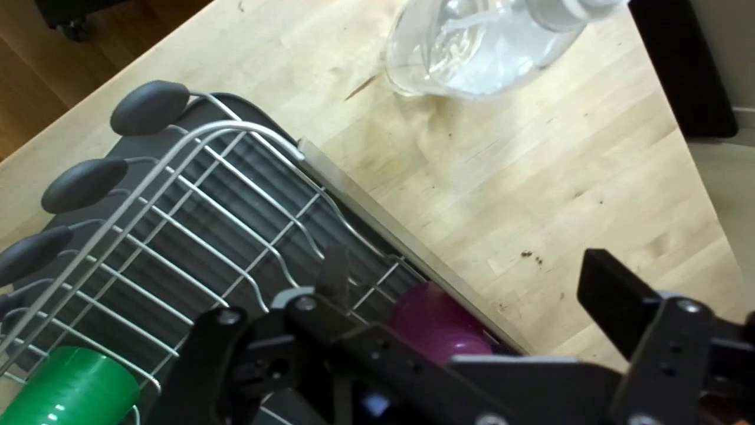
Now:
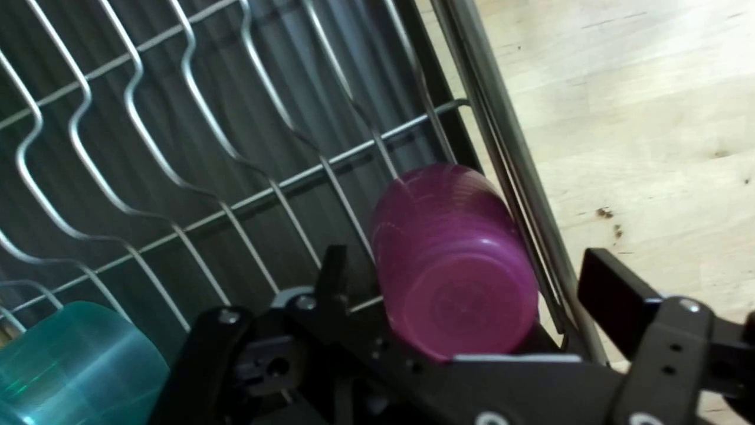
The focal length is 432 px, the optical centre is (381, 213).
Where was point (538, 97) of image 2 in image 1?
[457, 208]
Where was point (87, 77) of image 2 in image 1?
hidden
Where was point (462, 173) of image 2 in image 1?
[431, 293]
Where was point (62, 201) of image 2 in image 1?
hidden
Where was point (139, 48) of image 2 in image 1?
[224, 295]
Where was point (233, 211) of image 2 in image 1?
hidden
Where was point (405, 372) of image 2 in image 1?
on the gripper
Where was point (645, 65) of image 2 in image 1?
[511, 166]
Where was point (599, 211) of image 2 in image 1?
[522, 254]
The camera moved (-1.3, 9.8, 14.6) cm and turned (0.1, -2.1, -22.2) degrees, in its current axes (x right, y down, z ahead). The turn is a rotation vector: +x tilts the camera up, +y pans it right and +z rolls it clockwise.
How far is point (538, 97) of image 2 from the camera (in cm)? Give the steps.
Same point in image 1: (457, 208)
Lens distortion: small
With the camera's turn undone = (457, 208) rotated by (-0.1, 2.1, 22.2) degrees = (469, 241)
Parallax in y = 241 − 97 = 144 px
Pixels from centre = 241 − 213 = 28 px
Depth = (focal length × move down − pixels from centre × move ahead) ÷ parallax = (432 × 9.8 − 28 × 14.6) ÷ 144 = (4233.6 − 408.8) ÷ 144 = 3824.8 ÷ 144 = 26.6 cm
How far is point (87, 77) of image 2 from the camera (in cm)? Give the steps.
Same point in image 1: hidden, so can't triangulate
Depth ≈ 21.8 cm
